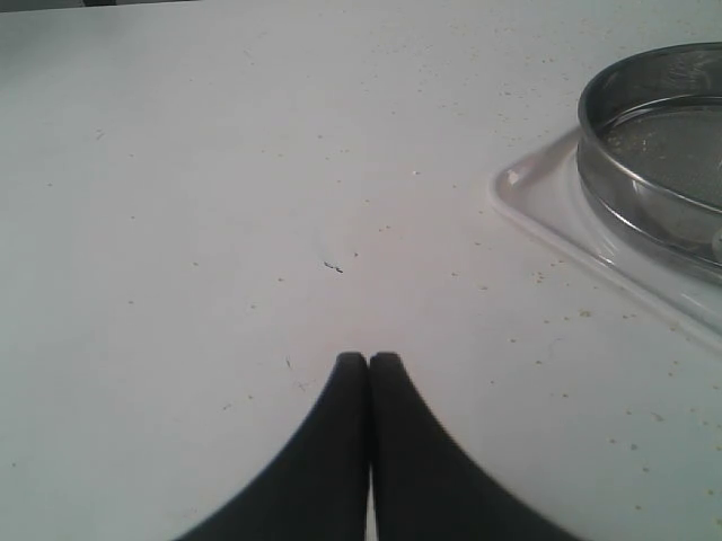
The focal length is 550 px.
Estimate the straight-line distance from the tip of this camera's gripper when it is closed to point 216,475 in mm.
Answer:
154

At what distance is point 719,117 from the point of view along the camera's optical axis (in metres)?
0.400

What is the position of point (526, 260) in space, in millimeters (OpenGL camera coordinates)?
(97, -9, -322)

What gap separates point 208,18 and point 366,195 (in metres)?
0.373

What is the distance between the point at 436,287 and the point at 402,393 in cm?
21.8

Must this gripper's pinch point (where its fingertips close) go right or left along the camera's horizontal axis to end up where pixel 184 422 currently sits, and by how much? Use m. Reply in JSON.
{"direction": "left", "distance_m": 0.083}

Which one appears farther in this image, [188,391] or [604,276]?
[604,276]

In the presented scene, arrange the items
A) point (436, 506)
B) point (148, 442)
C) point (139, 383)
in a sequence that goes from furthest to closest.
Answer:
point (139, 383) → point (148, 442) → point (436, 506)

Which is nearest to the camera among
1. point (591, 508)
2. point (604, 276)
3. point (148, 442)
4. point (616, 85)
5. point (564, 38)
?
point (591, 508)

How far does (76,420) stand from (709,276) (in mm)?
325

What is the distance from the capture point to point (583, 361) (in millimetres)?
272

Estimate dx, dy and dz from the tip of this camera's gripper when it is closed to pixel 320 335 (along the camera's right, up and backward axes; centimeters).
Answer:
(-2.2, -1.6, -17.3)

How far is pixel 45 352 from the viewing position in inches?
11.71

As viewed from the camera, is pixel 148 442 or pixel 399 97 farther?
pixel 399 97

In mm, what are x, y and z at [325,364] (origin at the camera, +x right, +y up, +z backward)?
(-17, -60, -279)

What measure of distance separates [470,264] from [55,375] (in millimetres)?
230

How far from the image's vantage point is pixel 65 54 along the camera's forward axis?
0.581 metres

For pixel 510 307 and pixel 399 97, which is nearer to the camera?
pixel 510 307

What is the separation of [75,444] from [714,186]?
0.385 m

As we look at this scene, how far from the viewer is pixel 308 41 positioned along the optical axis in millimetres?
564

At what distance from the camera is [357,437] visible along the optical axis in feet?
0.273

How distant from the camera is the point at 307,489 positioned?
0.227ft

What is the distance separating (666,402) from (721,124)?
24.1cm

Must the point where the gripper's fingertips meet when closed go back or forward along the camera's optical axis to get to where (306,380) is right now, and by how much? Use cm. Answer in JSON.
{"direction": "forward", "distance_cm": 15.3}

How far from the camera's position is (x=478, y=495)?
0.068 meters

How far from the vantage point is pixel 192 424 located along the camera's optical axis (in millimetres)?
261

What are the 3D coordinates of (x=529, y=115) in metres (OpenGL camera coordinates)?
(0.133, 0.102, -0.436)
